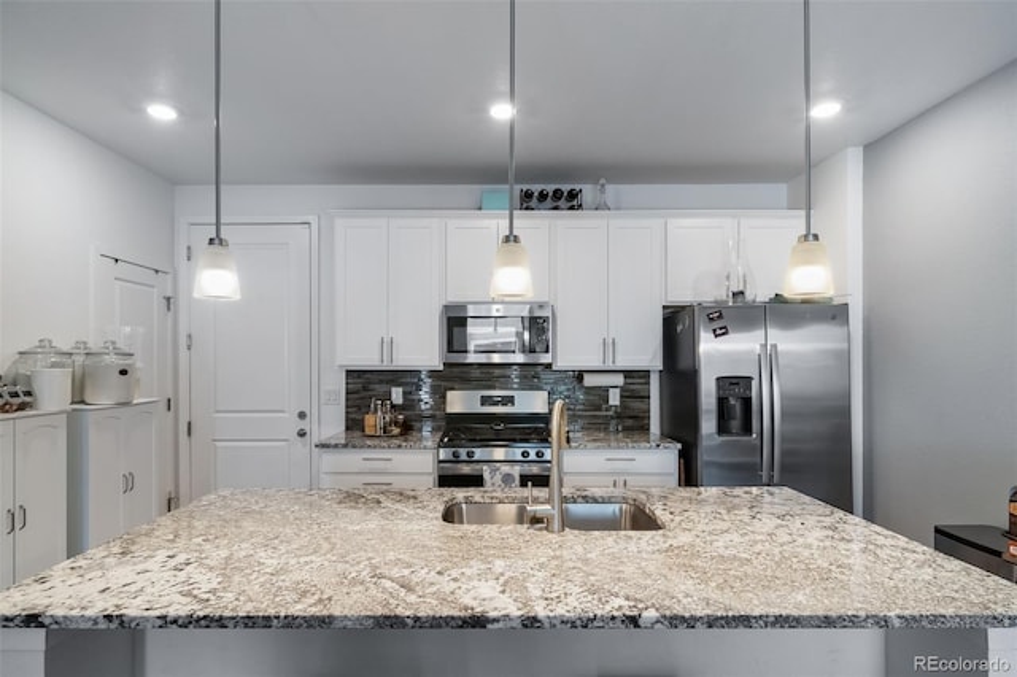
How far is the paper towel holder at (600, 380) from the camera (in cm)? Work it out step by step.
Edges: (582, 379), (624, 379)
True size ~ 28.9 cm
Size in pixels = 624 - 582 = 42 px
Focal length ~ 580 px
Depth = focal length * true size / size in pixels = 580 * 28.9 / 42 = 399.1 cm
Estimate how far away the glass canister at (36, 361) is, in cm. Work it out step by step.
Edges: (3, 382), (67, 352)
True size ~ 32.6 cm
Size in pixels = sqrt((67 - 3)**2 + (382 - 352)**2) = 71 px
Depth = focal length * true size / size in pixels = 580 * 32.6 / 71 = 266.3 cm
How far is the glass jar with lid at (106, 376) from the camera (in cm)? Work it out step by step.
Edges: (109, 340), (109, 405)
True size ~ 32.6 cm
Size in pixels = 405 - 340 = 65 px
Depth = focal length * true size / size in pixels = 580 * 32.6 / 65 = 290.9 cm
